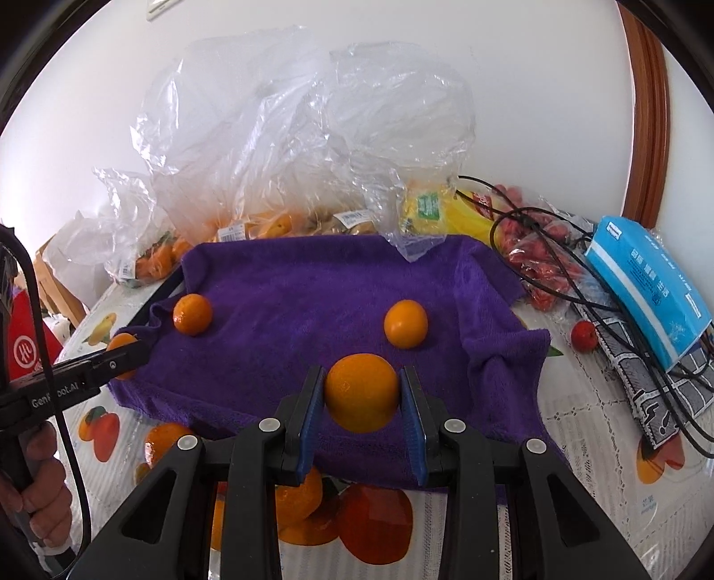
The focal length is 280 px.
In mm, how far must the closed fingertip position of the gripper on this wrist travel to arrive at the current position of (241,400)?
106

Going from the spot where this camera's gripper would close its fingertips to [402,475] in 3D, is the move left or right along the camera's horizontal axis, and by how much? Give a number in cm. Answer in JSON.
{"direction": "right", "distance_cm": 1.9}

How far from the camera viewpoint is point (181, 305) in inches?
8.59

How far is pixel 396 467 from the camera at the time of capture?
114mm

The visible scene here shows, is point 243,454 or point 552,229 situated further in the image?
point 552,229

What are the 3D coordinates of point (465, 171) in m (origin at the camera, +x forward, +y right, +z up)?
(0.347, 0.149, 0.192)

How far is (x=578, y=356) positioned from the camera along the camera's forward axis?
17.3 centimetres

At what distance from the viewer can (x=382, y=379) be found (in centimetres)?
10.1

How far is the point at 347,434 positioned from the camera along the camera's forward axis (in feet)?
0.503

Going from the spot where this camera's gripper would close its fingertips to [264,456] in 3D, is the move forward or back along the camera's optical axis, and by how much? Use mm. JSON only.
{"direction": "back", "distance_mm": 66}

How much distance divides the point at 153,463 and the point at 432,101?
0.297 m

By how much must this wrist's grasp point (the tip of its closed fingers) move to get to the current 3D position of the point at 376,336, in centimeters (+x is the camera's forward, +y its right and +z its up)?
(8.3, 1.0, 1.1)

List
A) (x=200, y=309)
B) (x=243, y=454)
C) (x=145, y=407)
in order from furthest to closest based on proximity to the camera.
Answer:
1. (x=200, y=309)
2. (x=145, y=407)
3. (x=243, y=454)

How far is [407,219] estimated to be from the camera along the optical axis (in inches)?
10.75

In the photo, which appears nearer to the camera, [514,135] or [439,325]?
[439,325]

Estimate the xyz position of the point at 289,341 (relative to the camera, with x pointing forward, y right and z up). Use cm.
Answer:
(21.7, -5.9, -3.1)

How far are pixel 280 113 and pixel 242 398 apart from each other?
0.233m

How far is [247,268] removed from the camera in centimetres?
30.5

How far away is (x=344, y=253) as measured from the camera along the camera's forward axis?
0.923 ft

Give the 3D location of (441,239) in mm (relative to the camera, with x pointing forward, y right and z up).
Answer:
(242, 73, 59)

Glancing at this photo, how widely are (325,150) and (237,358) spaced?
0.639 feet

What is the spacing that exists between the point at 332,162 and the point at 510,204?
0.701 ft

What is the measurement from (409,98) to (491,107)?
22.2 cm

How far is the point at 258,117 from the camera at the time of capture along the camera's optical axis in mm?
189

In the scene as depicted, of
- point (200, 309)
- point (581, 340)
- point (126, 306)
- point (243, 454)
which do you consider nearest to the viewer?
point (243, 454)

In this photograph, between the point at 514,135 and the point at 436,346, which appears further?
the point at 514,135

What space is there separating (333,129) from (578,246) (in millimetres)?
287
